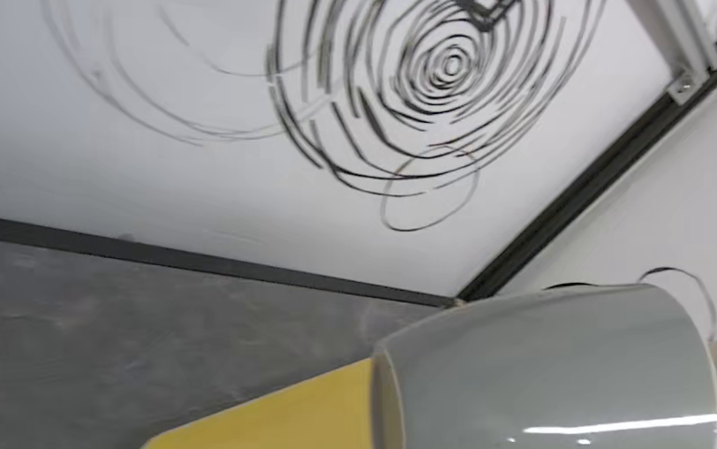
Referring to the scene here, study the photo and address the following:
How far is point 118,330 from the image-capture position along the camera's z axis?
0.44 metres

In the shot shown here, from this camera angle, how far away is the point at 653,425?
16.1 cm

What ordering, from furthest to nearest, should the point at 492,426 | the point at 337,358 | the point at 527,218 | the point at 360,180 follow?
the point at 527,218, the point at 360,180, the point at 337,358, the point at 492,426

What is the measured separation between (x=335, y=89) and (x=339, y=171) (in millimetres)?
87

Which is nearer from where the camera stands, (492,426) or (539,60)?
(492,426)

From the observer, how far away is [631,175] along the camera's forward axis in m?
0.74

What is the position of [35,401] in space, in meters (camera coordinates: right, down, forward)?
(-0.177, 0.097, 0.368)

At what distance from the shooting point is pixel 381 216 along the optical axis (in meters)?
0.66

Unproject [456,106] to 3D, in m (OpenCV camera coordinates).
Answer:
(0.098, -0.103, 0.588)

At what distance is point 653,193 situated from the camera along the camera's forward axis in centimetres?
71.0

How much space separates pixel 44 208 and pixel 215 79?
0.495 feet

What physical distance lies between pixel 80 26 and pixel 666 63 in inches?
22.52

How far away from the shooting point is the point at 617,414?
16.1 cm

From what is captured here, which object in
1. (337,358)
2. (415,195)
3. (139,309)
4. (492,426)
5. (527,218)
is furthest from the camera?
(527,218)

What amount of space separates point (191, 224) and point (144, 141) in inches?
3.55

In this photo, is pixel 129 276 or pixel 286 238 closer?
pixel 129 276

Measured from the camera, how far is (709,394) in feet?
0.53

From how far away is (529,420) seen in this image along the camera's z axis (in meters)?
0.16

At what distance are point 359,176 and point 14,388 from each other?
33.1 centimetres

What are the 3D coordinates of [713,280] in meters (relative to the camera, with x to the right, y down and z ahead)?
(0.422, 0.058, 0.638)

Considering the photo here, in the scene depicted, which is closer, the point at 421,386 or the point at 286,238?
the point at 421,386

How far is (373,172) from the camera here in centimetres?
60.7

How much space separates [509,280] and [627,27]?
352 millimetres
